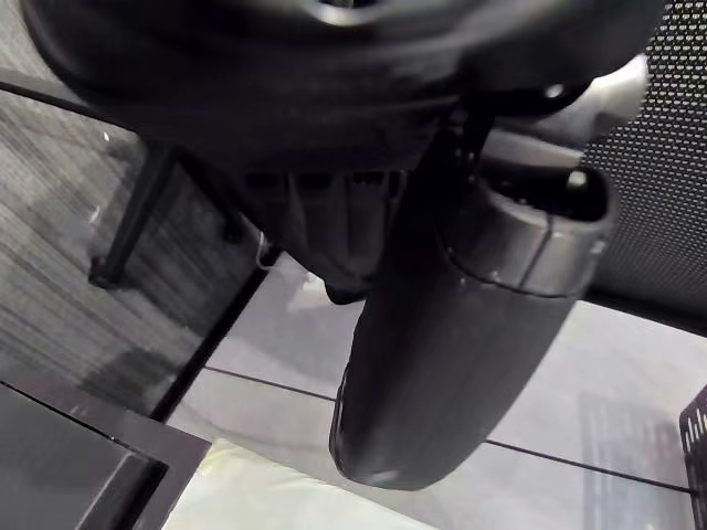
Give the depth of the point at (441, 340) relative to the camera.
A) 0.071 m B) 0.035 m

A)

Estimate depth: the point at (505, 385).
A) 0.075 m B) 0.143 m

A)

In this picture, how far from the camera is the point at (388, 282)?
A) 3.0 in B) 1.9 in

A)

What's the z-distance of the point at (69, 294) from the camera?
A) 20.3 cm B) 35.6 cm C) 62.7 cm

C)

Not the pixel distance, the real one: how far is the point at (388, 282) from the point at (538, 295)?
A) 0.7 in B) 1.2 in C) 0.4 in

B)

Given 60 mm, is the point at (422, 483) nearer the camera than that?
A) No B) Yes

A)

